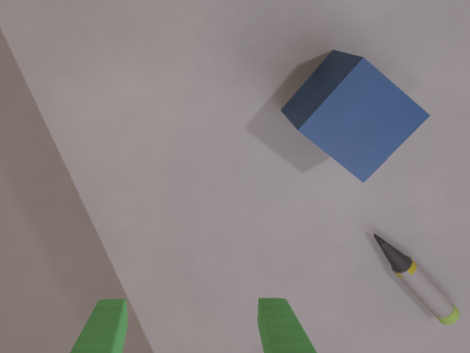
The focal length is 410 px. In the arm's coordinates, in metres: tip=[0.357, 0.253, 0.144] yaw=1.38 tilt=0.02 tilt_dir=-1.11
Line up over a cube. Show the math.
Cube: at (353, 113)
Going straight down, the gripper lands at: (195, 124)
Gap right in the image ≈ 0.087 m
Gap up in the image ≈ 0.019 m
Image right, in the arm's axes = (cos(yaw), sin(yaw)) = (cos(1.38), sin(1.38)) = (0.190, 0.982)
Image up, in the arm's axes = (-sin(yaw), cos(yaw)) = (-0.982, 0.190)
Move = gap right × image right + gap up × image up = 0.087 × (0.190, 0.982) + 0.019 × (-0.982, 0.190) = (-0.002, 0.089) m
Target = tip + move = (0.357, 0.253) + (-0.002, 0.089) = (0.355, 0.342) m
Distance to move = √((-0.002)² + 0.089²) = 0.089 m
Lined up before moving (within 0.02 m)? 0.089 ≥ 0.02, so no
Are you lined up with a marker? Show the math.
Marker: at (420, 284)
Going straight down, the gripper lands at: (195, 124)
Gap right in the image ≈ 0.161 m
Gap up in the image ≈ -0.118 m
Image right, in the arm's axes = (cos(yaw), sin(yaw)) = (cos(1.38), sin(1.38)) = (0.190, 0.982)
Image up, in the arm's axes = (-sin(yaw), cos(yaw)) = (-0.982, 0.190)
Move = gap right × image right + gap up × image up = 0.161 × (0.190, 0.982) + (-0.118) × (-0.982, 0.190) = (0.146, 0.136) m
Target = tip + move = (0.357, 0.253) + (0.146, 0.136) = (0.503, 0.389) m
Distance to move = √(0.146² + 0.136²) = 0.200 m
Lined up (within 0.02 m)? 0.200 ≥ 0.02, so no
